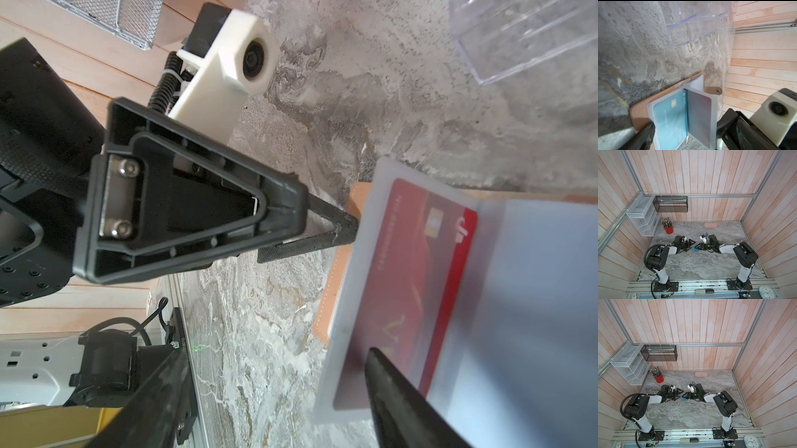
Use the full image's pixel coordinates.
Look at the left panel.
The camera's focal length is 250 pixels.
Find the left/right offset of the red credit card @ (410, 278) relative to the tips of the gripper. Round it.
right: 5 cm
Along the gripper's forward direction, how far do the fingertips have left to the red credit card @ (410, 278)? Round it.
2 cm
